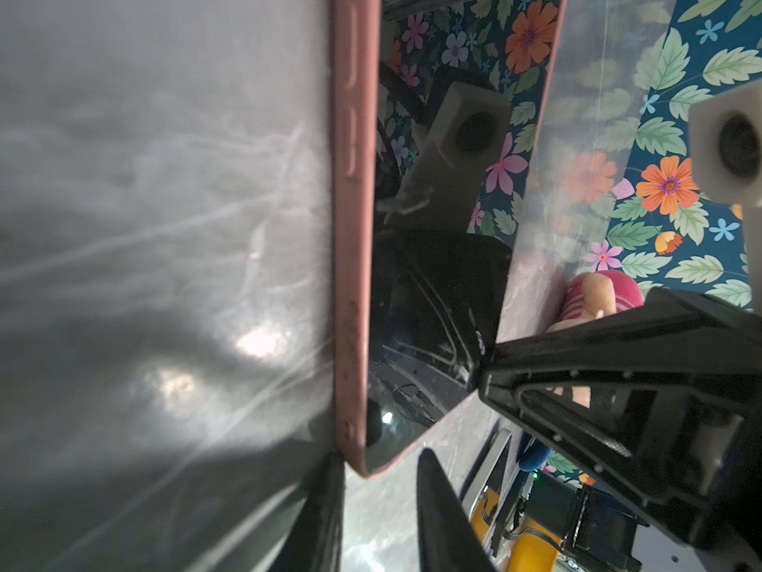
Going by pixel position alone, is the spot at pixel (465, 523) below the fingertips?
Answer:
yes
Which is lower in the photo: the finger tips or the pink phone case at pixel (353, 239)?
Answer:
the finger tips
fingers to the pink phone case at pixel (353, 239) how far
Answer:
6.5 cm
